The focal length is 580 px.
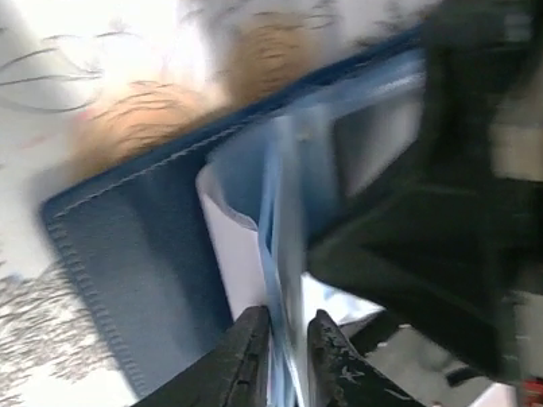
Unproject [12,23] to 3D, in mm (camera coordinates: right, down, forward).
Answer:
(-53, -37, 124)

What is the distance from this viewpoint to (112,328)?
0.170 meters

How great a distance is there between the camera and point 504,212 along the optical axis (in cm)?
10.6

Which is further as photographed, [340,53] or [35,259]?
[340,53]

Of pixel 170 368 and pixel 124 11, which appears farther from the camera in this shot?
pixel 170 368

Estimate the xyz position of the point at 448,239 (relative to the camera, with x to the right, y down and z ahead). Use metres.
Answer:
(0.045, 0.009, 0.144)

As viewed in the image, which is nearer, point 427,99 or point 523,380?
point 427,99

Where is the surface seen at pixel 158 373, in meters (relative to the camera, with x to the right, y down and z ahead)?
(-0.037, 0.056, 0.188)

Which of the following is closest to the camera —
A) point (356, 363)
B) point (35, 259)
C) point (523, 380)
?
point (356, 363)

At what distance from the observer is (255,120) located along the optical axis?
167 millimetres

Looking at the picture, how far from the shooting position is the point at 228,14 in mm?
151

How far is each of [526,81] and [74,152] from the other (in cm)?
10.3

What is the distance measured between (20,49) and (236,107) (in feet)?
0.189

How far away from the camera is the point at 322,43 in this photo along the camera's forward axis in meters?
0.172

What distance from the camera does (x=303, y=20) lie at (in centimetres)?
16.5

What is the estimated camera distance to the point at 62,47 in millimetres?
131

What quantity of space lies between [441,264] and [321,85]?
6.4 cm

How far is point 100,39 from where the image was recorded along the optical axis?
136 millimetres

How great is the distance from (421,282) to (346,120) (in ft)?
0.173

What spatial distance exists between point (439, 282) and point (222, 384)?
0.080 meters

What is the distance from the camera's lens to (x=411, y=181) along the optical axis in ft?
0.422

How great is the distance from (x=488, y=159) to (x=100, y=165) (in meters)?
0.093

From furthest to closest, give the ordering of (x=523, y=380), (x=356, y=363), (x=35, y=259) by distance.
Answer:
(x=35, y=259) → (x=523, y=380) → (x=356, y=363)
